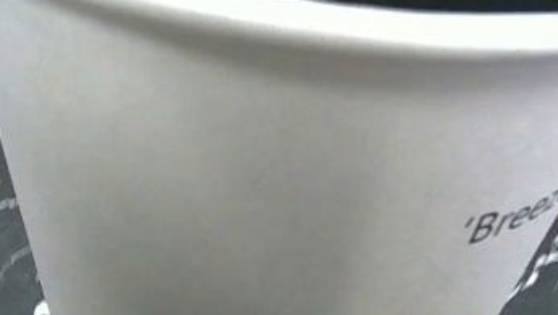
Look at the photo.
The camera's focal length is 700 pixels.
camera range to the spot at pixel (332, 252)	62 mm
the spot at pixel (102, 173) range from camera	61 mm
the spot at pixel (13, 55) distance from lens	58 mm
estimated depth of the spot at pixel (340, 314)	69 mm
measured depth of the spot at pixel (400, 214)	60 mm
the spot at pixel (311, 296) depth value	67 mm
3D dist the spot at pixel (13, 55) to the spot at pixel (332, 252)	31 mm
